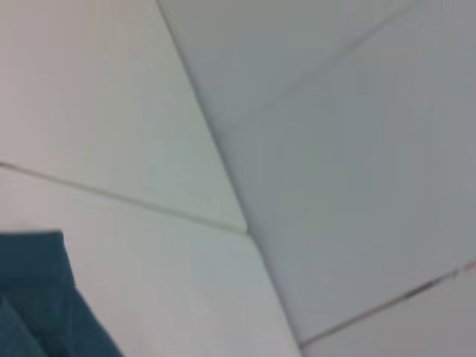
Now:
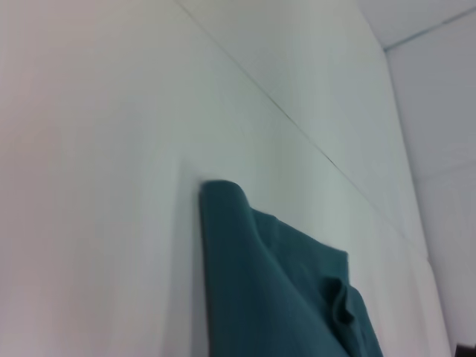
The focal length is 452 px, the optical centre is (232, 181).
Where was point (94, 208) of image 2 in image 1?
out of view
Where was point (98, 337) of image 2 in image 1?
out of view
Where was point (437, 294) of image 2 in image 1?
[268, 265]
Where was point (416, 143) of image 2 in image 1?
[205, 86]
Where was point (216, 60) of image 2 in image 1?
out of view
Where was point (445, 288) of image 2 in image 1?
[274, 256]
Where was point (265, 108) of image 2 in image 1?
out of view
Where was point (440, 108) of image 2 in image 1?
[220, 35]
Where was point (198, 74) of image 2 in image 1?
out of view
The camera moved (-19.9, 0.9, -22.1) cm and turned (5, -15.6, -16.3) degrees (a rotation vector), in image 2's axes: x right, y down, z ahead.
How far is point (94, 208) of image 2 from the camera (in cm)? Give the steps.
Match in image 1: out of view, so can't triangulate
Depth by eye ≈ 24.5 cm
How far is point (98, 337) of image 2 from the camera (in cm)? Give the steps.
Match in image 1: out of view, so can't triangulate
Depth by eye ≈ 22.4 cm
